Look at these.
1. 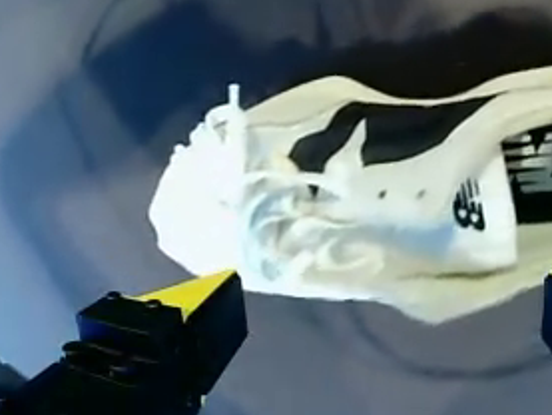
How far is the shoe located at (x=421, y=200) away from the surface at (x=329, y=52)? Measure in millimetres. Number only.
129

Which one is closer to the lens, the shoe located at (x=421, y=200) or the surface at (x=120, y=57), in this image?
shoe located at (x=421, y=200)

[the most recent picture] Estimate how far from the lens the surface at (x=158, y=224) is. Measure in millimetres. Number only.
249

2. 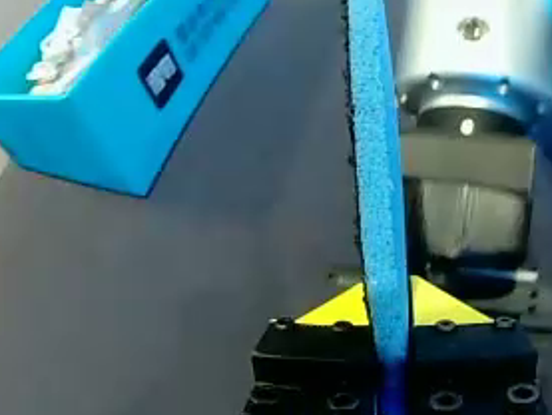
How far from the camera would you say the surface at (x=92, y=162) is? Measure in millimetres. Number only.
407

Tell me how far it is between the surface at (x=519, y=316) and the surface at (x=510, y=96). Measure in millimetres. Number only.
112

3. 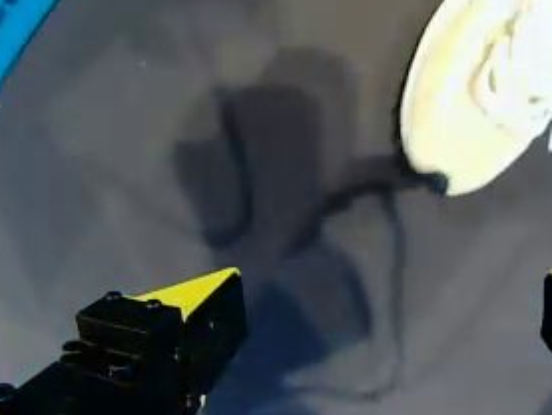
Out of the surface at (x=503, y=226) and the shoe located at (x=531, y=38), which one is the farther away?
surface at (x=503, y=226)

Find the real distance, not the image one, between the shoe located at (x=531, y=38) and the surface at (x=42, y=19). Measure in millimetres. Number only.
365

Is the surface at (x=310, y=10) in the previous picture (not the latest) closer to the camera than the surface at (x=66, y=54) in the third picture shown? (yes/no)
No.

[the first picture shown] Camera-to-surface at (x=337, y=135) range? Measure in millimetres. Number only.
184

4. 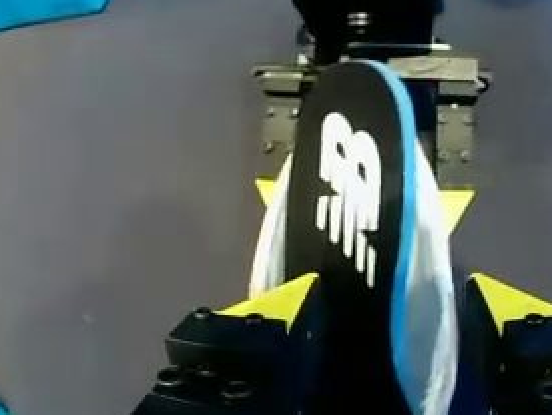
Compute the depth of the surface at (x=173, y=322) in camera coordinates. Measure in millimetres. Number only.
282

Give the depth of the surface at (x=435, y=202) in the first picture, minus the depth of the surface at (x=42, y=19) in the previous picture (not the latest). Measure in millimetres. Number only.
-154

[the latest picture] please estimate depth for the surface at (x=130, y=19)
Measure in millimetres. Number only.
387

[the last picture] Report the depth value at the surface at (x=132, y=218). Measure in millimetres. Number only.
314

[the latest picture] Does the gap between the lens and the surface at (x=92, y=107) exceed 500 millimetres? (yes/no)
No.

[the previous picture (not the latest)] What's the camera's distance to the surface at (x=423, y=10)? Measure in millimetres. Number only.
279

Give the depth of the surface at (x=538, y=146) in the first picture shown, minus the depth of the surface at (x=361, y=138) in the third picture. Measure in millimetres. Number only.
-137

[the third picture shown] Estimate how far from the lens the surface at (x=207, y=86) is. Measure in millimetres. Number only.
297

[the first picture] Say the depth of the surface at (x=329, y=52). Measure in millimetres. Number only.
230

